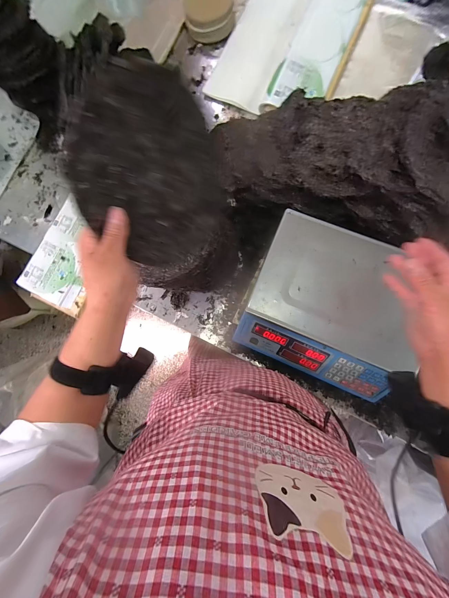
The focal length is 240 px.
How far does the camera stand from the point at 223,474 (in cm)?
18.2

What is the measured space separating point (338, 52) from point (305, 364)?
2.867 feet

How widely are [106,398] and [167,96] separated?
0.348 metres

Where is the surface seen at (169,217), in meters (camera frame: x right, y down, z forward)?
(-0.067, -0.100, 0.298)

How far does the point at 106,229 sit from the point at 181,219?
94mm

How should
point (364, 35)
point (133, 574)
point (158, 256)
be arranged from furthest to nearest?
point (364, 35), point (158, 256), point (133, 574)

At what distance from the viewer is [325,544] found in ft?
0.505

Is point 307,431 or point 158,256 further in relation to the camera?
point 158,256

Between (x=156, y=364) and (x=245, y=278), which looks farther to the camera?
(x=156, y=364)

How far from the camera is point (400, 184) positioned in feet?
1.305

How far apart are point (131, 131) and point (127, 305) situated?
180 mm

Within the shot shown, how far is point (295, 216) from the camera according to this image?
48.1cm

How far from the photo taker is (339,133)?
0.448 metres

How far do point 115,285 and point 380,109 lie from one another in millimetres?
514

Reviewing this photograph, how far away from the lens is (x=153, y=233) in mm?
292

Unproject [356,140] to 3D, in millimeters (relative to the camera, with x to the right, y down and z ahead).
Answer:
(234, -282, 431)

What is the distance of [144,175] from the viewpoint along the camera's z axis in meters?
0.258

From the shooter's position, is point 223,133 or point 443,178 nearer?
point 443,178

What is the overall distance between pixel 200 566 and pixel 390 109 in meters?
0.618

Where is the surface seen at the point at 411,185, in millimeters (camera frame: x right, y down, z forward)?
(305, -185, 396)

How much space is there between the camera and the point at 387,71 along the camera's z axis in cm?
68.2

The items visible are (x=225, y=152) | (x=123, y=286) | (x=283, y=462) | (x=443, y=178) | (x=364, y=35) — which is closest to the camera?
(x=283, y=462)

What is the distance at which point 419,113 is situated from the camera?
39.7cm
